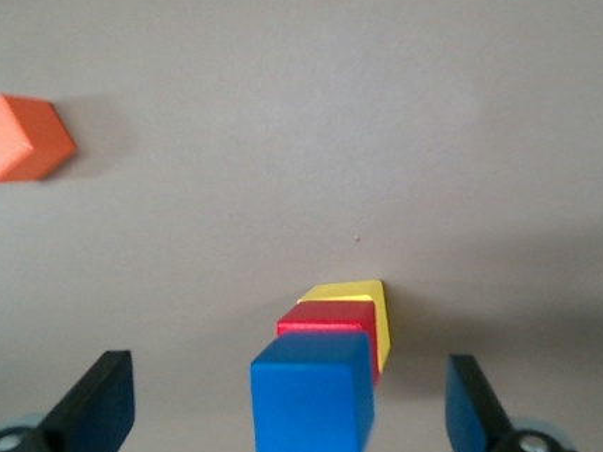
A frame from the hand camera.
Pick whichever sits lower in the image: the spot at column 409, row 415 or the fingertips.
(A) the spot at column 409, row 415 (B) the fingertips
A
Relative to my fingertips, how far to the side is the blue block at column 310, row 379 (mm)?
right: 2 millimetres
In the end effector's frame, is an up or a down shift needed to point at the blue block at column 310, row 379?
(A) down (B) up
A
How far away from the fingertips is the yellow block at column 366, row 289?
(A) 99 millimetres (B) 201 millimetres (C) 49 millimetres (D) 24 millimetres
B
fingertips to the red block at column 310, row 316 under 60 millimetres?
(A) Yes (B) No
B
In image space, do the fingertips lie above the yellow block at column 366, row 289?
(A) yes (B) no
B
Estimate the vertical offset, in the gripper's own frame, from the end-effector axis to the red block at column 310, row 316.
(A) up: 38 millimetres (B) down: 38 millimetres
B
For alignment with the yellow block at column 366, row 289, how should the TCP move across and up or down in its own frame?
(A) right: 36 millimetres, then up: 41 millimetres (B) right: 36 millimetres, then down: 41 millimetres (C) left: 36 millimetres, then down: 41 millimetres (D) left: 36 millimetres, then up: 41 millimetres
B
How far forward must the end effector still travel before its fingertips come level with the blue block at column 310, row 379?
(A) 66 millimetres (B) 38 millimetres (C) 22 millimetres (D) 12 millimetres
A
